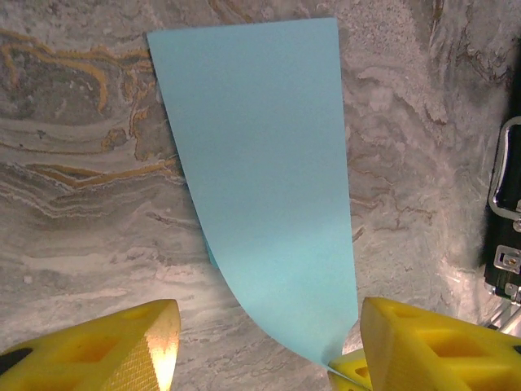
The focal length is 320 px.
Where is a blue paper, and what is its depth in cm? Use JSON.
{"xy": [252, 91], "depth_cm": 14.5}
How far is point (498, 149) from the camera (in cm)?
33.3
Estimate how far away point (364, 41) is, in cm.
18.4
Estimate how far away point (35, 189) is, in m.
0.105
